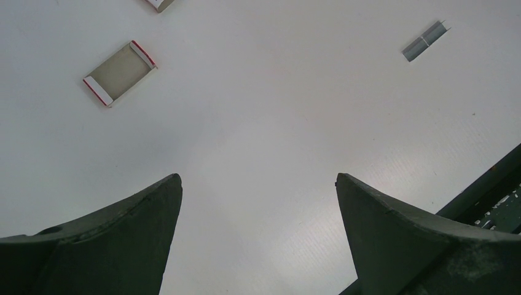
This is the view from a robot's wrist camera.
With respect to the gripper tips, the lateral displacement of the small box near (129, 64) is 0.143 meters to the left.
The approach-axis offset between the TCP and the small box near (129, 64) is 0.175 meters.
